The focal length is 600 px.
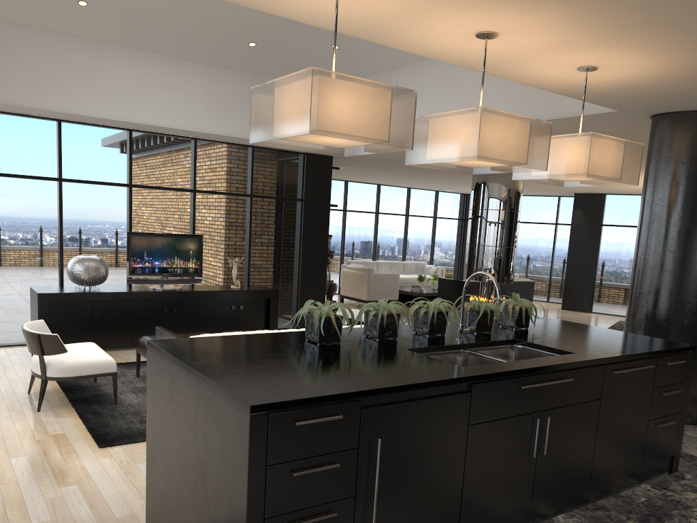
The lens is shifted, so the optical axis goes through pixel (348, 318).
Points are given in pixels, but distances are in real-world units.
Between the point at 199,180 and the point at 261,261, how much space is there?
4.86 feet

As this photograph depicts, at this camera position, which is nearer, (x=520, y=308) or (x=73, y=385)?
(x=520, y=308)

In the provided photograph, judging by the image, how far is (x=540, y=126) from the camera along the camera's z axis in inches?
124

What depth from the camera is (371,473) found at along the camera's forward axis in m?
2.41

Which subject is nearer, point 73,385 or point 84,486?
point 84,486

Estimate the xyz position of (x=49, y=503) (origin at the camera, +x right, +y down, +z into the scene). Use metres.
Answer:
(-1.73, 1.07, 3.48)

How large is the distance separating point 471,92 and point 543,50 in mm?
2887

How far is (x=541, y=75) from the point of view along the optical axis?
12.9 ft

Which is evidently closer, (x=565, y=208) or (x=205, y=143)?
(x=205, y=143)

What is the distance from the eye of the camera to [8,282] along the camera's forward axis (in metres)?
7.20

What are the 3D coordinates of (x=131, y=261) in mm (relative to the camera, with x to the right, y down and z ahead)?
(-2710, -715, 7510)

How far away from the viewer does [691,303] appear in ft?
16.0

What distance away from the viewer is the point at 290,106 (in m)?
2.49

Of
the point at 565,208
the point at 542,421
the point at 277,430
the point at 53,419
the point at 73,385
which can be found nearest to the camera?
the point at 277,430

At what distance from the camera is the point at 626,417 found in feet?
11.4

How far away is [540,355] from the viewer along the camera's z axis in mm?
3524

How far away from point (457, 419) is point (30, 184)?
6545mm

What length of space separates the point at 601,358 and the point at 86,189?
6586 mm

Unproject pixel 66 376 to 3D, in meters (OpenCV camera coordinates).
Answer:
(-2.37, 0.48, 5.04)

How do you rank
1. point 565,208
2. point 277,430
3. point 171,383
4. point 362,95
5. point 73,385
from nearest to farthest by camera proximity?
point 277,430 → point 362,95 → point 171,383 → point 73,385 → point 565,208

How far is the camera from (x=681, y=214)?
15.8 ft

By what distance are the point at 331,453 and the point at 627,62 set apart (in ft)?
9.66

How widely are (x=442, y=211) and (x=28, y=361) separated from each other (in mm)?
11929
